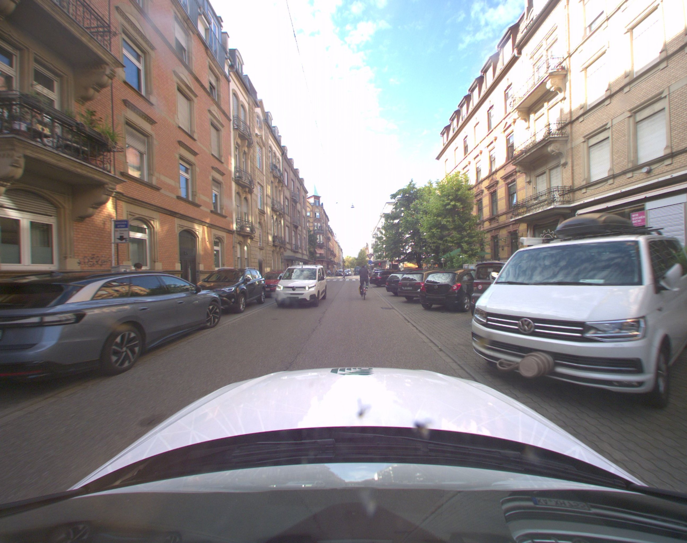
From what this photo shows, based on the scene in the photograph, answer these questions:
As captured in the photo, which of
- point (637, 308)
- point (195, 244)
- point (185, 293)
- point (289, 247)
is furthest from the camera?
point (289, 247)

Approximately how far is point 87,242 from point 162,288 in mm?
5034

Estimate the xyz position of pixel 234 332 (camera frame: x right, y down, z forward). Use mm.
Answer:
(-2834, 1530, 6389)

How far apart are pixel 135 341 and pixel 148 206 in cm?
817

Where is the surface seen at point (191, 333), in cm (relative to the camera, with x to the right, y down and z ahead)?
(-379, 152, 621)

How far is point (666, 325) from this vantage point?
3.12 m

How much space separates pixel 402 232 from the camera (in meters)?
32.4

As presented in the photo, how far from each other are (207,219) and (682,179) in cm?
2052

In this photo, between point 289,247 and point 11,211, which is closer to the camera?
point 11,211

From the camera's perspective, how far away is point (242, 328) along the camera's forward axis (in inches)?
269

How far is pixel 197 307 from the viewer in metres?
6.09

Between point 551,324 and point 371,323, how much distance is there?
4900 millimetres

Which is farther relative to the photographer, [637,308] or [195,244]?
[195,244]

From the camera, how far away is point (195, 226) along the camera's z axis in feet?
43.4

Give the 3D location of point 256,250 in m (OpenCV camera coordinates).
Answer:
(-7.66, -1.64, 21.47)

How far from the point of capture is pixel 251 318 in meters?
8.22

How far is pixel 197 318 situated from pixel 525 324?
6.41 metres

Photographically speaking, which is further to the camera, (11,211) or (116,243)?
(116,243)

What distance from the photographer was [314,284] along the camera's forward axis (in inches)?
428

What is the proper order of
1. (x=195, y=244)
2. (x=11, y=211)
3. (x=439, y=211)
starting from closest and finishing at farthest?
1. (x=11, y=211)
2. (x=195, y=244)
3. (x=439, y=211)

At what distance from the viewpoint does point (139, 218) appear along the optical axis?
9.82 m

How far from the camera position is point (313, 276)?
11910mm

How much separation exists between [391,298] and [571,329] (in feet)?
35.3
